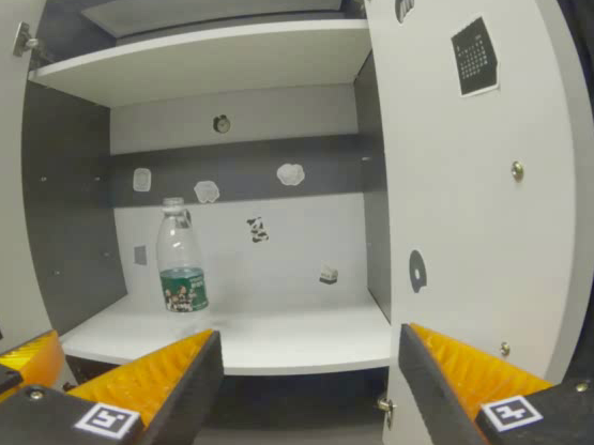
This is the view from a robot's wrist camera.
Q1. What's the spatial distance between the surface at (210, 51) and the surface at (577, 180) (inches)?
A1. 18.0 in.

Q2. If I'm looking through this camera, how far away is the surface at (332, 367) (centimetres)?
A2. 37.2 cm.

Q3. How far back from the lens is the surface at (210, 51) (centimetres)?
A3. 40.3 cm.

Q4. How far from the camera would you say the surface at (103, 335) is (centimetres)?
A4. 43.9 cm.

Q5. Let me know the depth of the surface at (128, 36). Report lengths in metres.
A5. 0.572 m.

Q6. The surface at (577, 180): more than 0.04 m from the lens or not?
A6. Yes.

